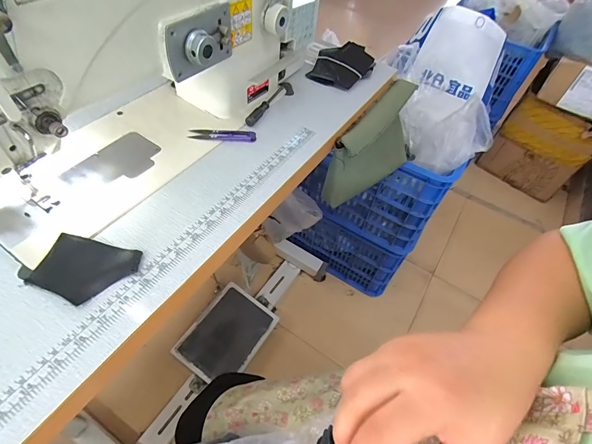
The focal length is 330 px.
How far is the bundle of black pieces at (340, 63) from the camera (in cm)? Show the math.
Edge pixels: (319, 50), (371, 73)
Actual size ≈ 10.9 cm
Size in the image = √((371 − 319)² + (73 − 50)²) = 57 px
Distance from the camera = focal length × actual size ÷ size in the image = 330 × 10.9 ÷ 57 = 63.1 cm
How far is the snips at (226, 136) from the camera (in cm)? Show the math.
Edge pixels: (188, 135), (256, 137)
Actual size ≈ 10.5 cm
Size in the image = √((256 − 188)² + (137 − 135)²) = 68 px
Distance from the camera = focal length × actual size ÷ size in the image = 330 × 10.5 ÷ 68 = 51.0 cm
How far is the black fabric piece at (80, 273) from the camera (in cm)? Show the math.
Edge pixels: (18, 275), (142, 253)
Actual size ≈ 13.5 cm
Size in the image = √((142 − 18)² + (275 − 253)²) = 126 px
Distance from the camera = focal length × actual size ÷ size in the image = 330 × 13.5 ÷ 126 = 35.4 cm
